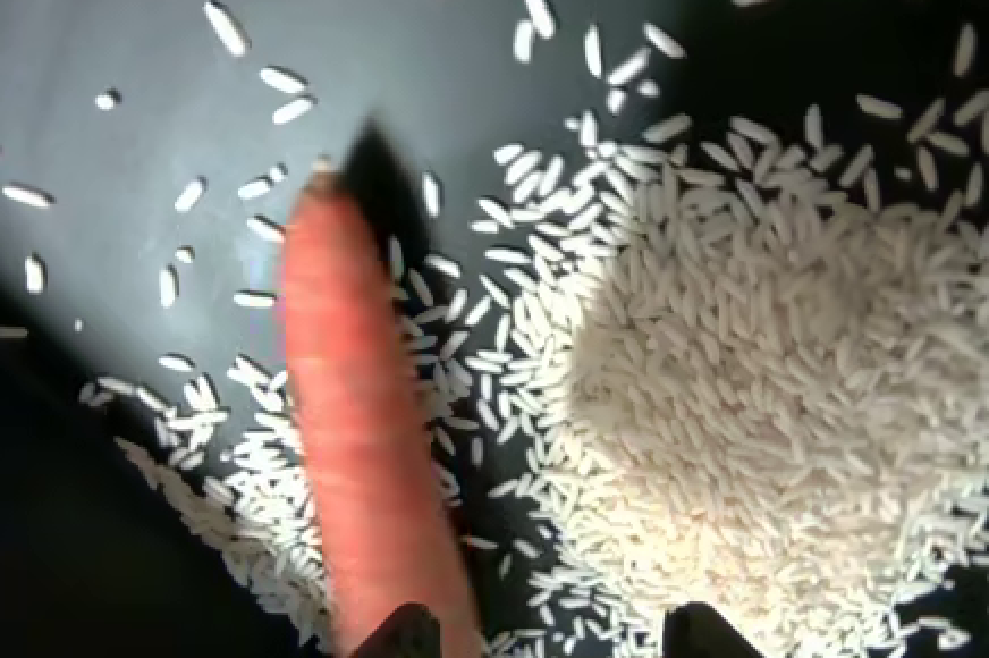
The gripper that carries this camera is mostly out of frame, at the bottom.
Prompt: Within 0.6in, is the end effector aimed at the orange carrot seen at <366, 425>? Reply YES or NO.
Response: NO

